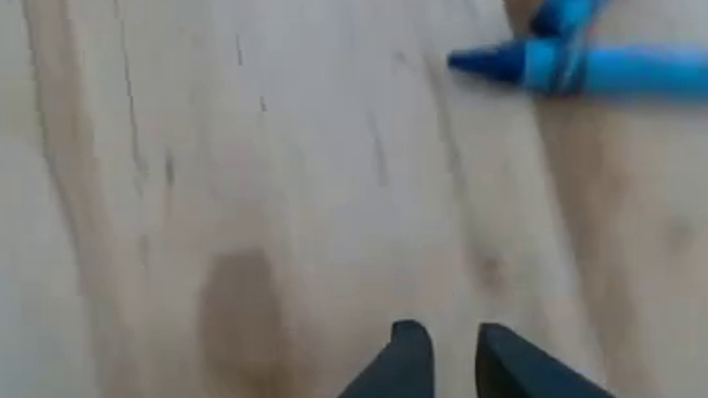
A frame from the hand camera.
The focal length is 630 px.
What's the depth to the spot at 237,66? Tell me briefly.
Roughly 13.2cm from the viewpoint.
Determine whether the blue crayon at 699,74 is located at a distance greater than 23cm from the camera. Reply YES or NO.
NO.
which of the spot at 543,393 and the spot at 526,124 does the camera see from farther away
Tell me briefly.
It's the spot at 526,124.
